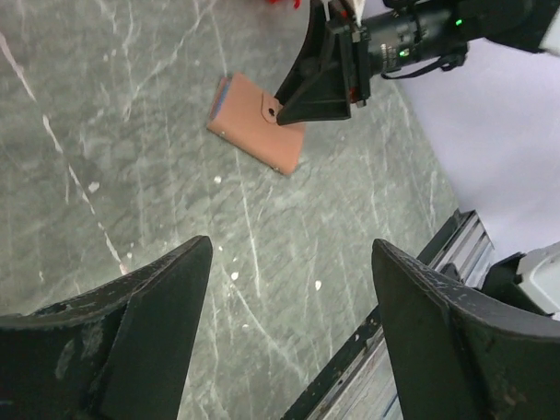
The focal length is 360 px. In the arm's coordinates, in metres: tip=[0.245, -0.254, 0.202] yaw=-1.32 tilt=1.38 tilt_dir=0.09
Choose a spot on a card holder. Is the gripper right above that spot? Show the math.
Card holder: at (244, 111)
Going straight down, the gripper lands at: (144, 304)
Gap right in the image ≈ 0.058 m
Gap up in the image ≈ 0.201 m
Image right, in the arm's axes = (cos(yaw), sin(yaw)) = (cos(-1.32), sin(-1.32)) = (0.248, -0.969)
Image up, in the arm's axes = (-sin(yaw), cos(yaw)) = (0.969, 0.248)
Move = gap right × image right + gap up × image up = 0.058 × (0.248, -0.969) + 0.201 × (0.969, 0.248) = (0.209, -0.006) m
Target = tip + move = (0.245, -0.254) + (0.209, -0.006) = (0.454, -0.260) m
Distance to move = √(0.209² + (-0.006)²) = 0.209 m
Lined up (within 0.02 m)? 0.209 ≥ 0.02, so no
